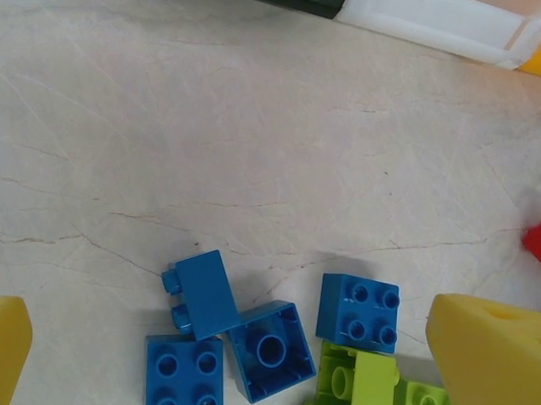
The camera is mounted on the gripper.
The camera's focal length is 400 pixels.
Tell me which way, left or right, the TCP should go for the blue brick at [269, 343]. right
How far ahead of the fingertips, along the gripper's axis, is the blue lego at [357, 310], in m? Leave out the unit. 0.069
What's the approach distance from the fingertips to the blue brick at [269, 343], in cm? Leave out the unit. 5.3
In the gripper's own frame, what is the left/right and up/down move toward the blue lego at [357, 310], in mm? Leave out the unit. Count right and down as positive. (61, 69)
